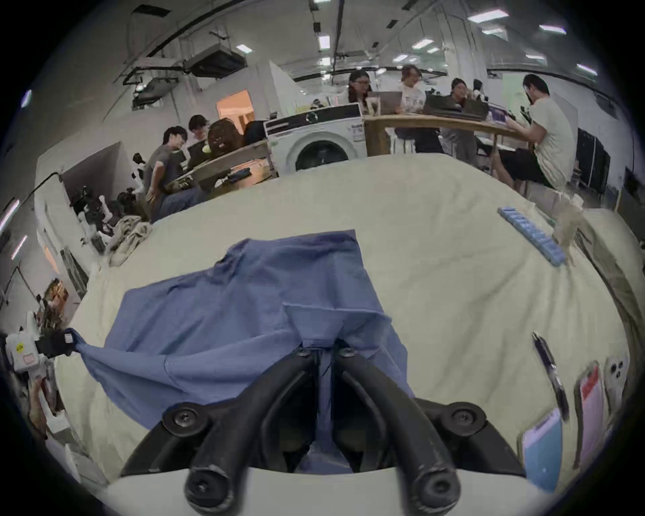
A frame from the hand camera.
lens-to-pixel x=428, y=332 distance:
0.182 m
pixel x=258, y=165 z-depth:
1.867 m
pixel x=370, y=229 distance from viewpoint:
0.348 m
camera-to-pixel x=316, y=160 distance:
1.119 m
Euclidean distance pixel x=214, y=217 to pixel x=370, y=229:
0.548 m
pixel x=459, y=359 distance from viewpoint:
0.147 m
